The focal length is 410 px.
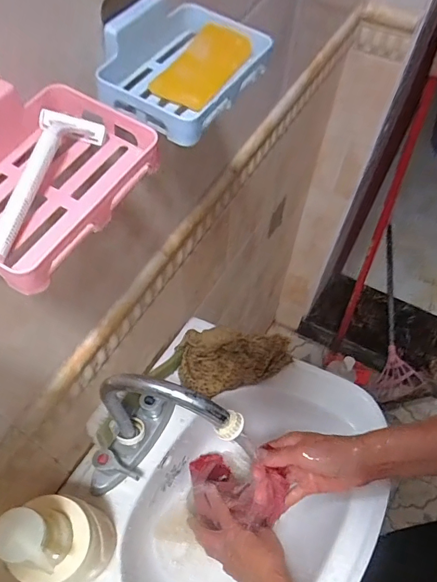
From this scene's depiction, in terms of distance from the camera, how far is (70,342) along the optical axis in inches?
16.23

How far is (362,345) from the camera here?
1.44m

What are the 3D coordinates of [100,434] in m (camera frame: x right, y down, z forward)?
(-0.150, 0.185, 0.476)

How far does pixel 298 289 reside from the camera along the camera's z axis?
1391mm

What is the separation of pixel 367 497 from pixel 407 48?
758mm

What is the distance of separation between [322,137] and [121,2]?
0.77 metres

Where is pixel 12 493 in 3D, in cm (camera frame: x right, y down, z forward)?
(-22.6, 22.3, 39.1)

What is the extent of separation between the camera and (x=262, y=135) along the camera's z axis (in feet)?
2.14

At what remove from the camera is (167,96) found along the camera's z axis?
33.0cm

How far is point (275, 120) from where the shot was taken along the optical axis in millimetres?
675

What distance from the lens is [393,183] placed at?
1470mm

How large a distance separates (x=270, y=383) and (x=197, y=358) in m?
0.12

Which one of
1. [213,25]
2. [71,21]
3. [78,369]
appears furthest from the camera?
[78,369]

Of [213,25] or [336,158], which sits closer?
[213,25]

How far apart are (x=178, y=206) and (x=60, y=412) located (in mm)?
276

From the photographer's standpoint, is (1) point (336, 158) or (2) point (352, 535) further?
(1) point (336, 158)

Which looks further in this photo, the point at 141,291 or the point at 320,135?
the point at 320,135

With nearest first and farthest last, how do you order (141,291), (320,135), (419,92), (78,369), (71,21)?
(71,21)
(78,369)
(141,291)
(320,135)
(419,92)

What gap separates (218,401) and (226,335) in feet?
0.34

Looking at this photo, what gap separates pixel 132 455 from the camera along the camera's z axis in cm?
51.2

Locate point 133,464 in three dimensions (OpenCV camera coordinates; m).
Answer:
(-0.115, 0.240, 0.505)

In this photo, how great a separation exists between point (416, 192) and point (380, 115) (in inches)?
35.17

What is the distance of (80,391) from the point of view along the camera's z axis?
1.469ft
